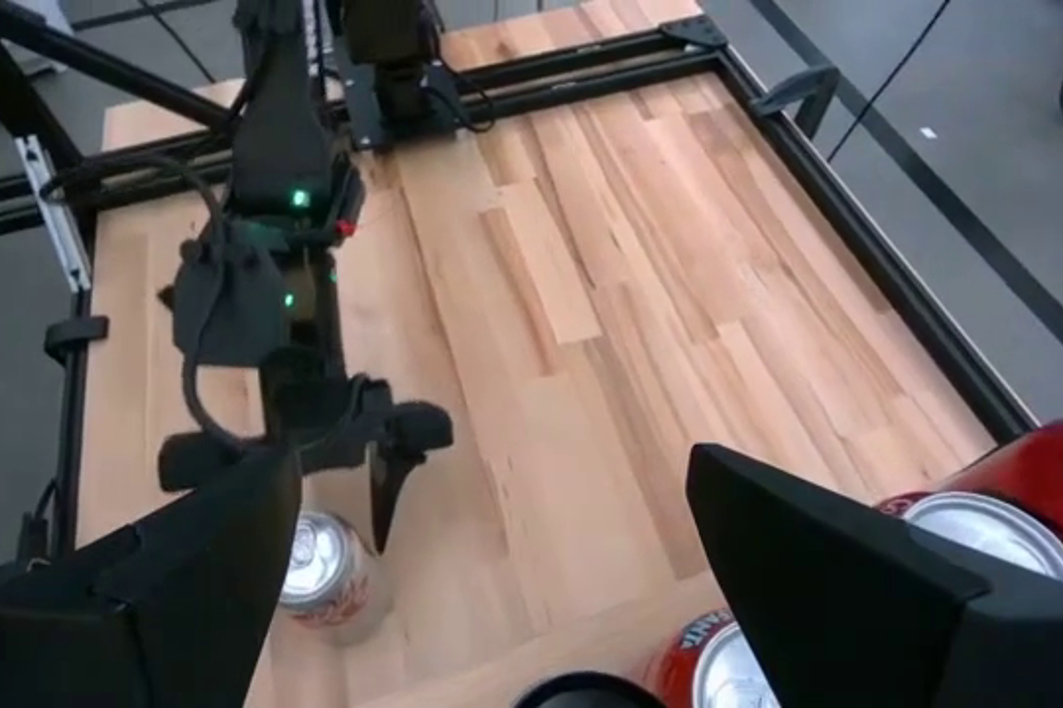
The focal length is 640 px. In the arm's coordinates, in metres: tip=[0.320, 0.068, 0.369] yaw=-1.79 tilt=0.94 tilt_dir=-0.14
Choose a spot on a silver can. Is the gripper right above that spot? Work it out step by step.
Silver can: pixel (973, 520)
Where the gripper would land: (515, 660)
Gap right in the picture ≈ 0.155 m
Gap up in the picture ≈ 0.026 m
Picture right, in the arm's axes = (cos(yaw), sin(yaw)) = (cos(-1.79), sin(-1.79)) = (-0.217, -0.976)
Picture up, in the arm's axes = (-sin(yaw), cos(yaw)) = (0.976, -0.217)
Move = gap right * picture right + gap up * picture up = 0.155 * (-0.217, -0.976) + 0.026 * (0.976, -0.217) = (-0.008, -0.157) m
New position = tip + move = (0.320, 0.068) + (-0.008, -0.157) = (0.312, -0.089) m
Distance to move = sqrt((-0.008)^2 + (-0.157)^2) = 0.157 m
Lined up (within 0.02 m)? 0.157 >= 0.02, so no
